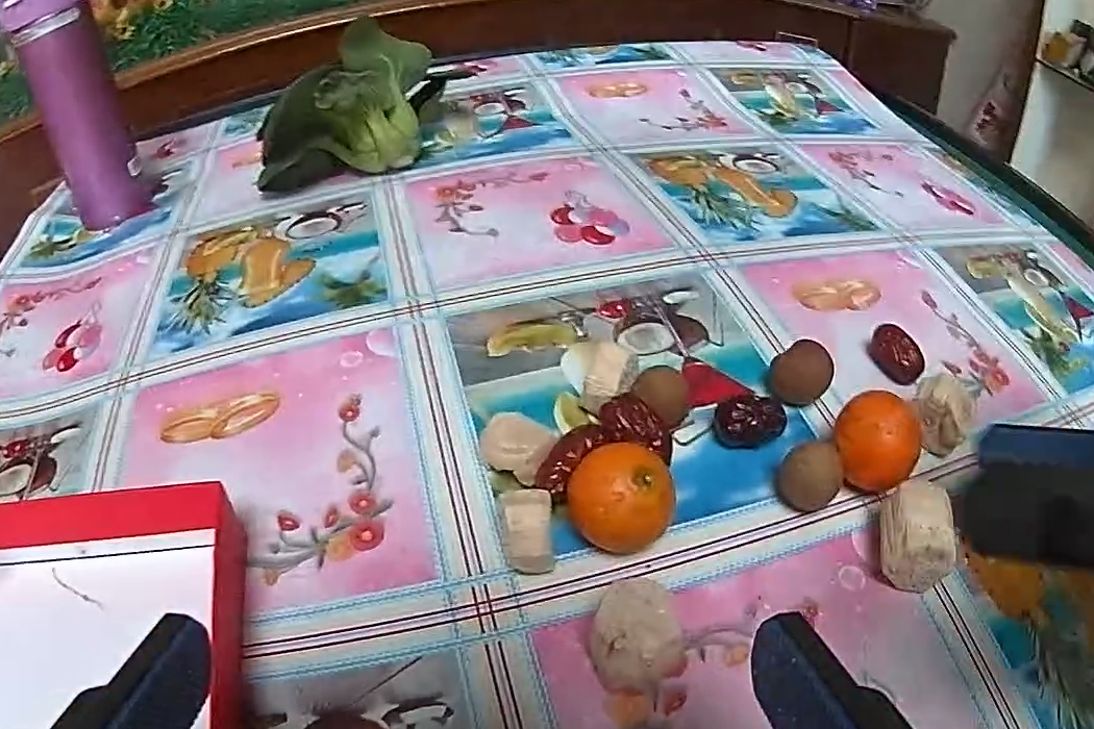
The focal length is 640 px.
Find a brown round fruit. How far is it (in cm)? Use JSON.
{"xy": [807, 478], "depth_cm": 18.4}
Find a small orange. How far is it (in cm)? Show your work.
Location: (622, 497)
Edges: (621, 443), (621, 553)
Size in the image = 553 - 443 = 110 px
Actual size ~ 3.2 cm
Depth = focal length * actual size / size in the image = 640 * 3.2 / 110 = 18.6 cm
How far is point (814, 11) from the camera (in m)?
1.05
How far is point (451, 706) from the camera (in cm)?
16.2
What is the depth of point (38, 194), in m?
1.02
